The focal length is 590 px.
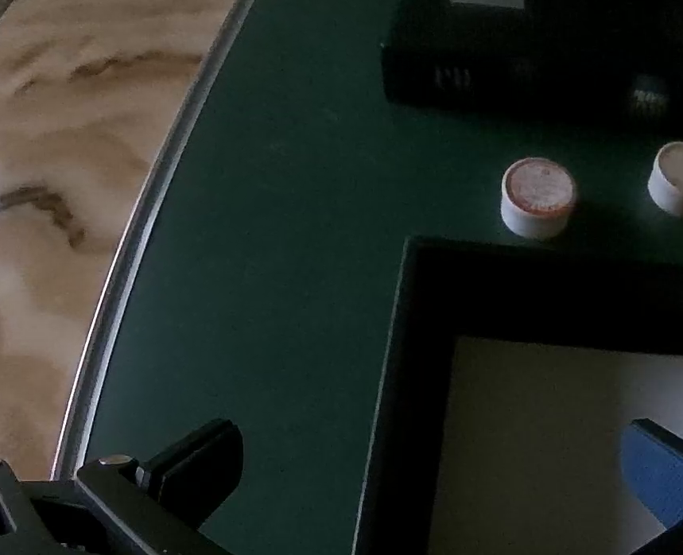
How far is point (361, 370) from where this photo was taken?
285 millimetres

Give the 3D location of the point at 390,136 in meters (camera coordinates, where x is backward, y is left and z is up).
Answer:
(-0.360, -0.029, 0.087)

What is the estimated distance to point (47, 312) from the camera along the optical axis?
1.137 ft

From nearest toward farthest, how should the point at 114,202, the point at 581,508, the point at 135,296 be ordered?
the point at 581,508, the point at 135,296, the point at 114,202

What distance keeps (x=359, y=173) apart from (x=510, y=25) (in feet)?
0.43

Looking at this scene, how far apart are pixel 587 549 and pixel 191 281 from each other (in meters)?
0.25

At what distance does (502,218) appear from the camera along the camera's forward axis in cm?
31.7

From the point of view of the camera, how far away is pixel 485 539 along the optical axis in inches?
9.16

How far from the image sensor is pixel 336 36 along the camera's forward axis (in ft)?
1.38

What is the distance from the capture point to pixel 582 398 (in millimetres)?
256

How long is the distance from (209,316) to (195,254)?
0.140 feet

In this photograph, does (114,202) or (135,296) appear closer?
(135,296)

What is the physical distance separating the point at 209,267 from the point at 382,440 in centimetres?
16.4

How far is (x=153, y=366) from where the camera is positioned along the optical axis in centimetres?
30.5

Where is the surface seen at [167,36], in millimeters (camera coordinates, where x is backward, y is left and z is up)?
(-481, 159, 211)

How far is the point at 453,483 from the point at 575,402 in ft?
0.22

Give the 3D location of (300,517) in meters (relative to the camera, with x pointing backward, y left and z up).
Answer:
(-0.253, 0.021, -0.107)

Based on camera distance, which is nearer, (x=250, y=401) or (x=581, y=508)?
(x=581, y=508)

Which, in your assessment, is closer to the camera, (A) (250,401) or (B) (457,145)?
(A) (250,401)

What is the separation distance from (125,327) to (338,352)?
0.12m

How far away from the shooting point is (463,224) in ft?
1.04

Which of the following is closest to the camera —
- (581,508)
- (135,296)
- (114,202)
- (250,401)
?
(581,508)

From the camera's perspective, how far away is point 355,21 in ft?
1.41
